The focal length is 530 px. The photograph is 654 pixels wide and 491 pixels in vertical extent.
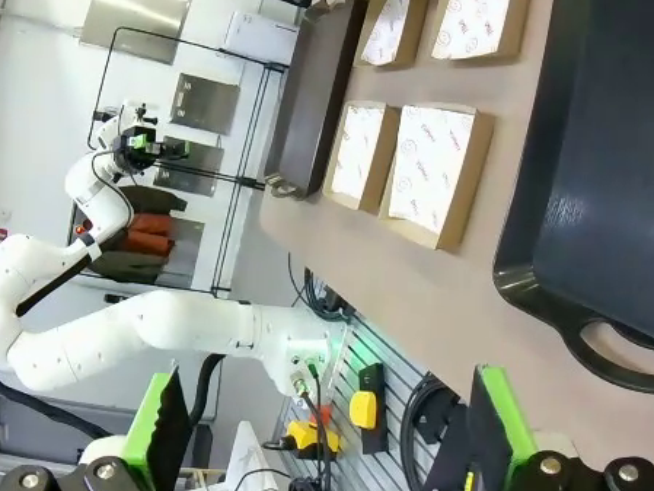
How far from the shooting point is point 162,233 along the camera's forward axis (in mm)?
3972

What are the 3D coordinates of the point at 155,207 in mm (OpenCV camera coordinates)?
(-1320, -288, 3916)

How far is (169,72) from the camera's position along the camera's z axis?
3764 millimetres

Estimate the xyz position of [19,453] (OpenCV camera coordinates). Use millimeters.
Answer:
(-2671, 1840, 3830)

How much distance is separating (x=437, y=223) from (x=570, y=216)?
0.532ft

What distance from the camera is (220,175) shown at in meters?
4.12

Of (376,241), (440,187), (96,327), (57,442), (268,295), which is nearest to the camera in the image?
(440,187)

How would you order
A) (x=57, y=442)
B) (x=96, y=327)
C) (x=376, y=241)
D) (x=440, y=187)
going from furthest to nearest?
(x=57, y=442) → (x=96, y=327) → (x=376, y=241) → (x=440, y=187)

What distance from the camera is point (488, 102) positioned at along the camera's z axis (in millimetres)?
510

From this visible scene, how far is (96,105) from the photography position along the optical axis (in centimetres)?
360.6

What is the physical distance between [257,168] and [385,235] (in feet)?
12.04

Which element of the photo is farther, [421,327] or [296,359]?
[296,359]

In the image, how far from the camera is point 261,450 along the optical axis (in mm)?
1127

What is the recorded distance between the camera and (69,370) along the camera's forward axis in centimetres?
86.5

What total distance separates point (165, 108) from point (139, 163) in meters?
3.09

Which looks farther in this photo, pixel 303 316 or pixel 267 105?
pixel 267 105

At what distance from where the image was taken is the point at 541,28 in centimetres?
44.7

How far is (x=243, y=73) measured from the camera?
13.085 feet

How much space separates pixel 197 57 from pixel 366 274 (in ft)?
11.88

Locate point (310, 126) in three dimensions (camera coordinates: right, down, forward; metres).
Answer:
(-0.029, -0.219, 0.954)

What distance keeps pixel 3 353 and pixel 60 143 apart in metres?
3.23

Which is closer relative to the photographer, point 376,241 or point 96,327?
point 376,241

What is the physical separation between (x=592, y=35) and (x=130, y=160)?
2.834ft
